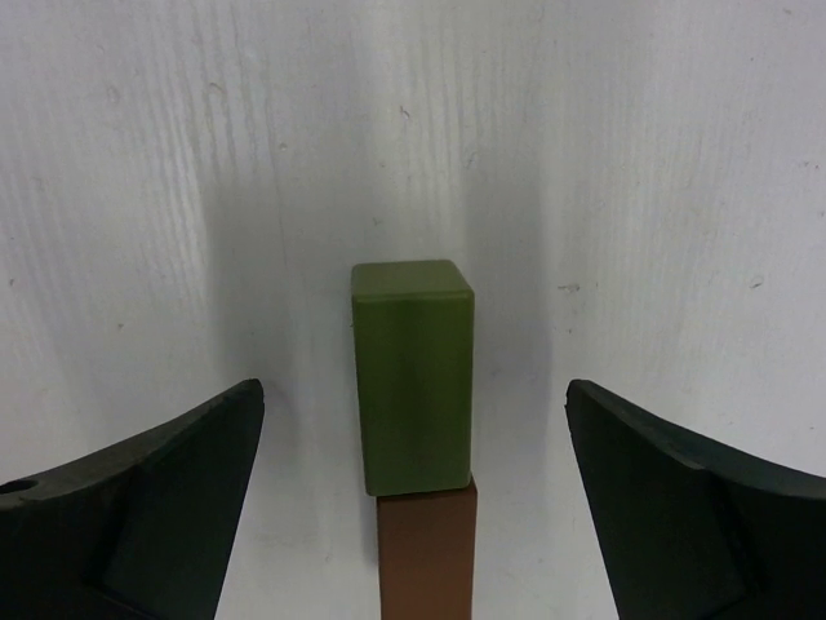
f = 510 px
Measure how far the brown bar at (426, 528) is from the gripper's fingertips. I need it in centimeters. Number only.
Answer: 4.3
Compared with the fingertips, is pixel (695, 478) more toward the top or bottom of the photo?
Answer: bottom
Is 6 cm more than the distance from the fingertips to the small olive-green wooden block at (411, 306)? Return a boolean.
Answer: true
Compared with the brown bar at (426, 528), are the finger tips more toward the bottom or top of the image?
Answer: top
